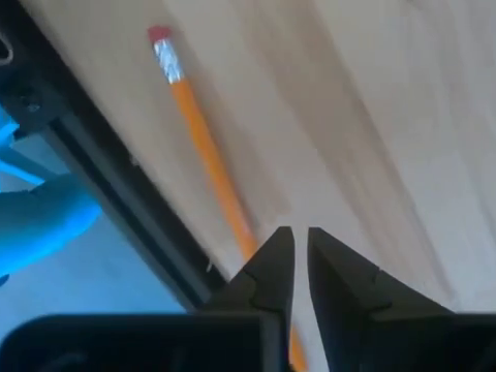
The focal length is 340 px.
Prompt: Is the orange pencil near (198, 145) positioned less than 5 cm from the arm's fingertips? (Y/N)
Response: N.

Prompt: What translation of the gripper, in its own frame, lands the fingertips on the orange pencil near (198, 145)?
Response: Left by 4.2 cm, up by 2.3 cm and forward by 4.2 cm.

